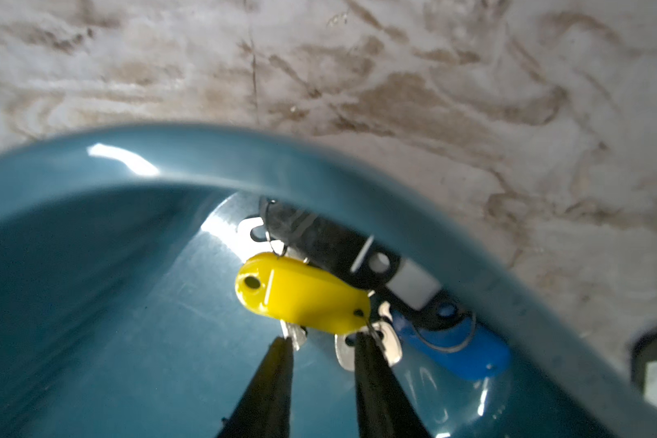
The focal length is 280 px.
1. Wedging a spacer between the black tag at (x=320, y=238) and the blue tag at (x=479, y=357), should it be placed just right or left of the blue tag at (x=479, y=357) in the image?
Left.
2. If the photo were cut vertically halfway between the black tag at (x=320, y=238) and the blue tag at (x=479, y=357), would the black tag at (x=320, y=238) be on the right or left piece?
Left.
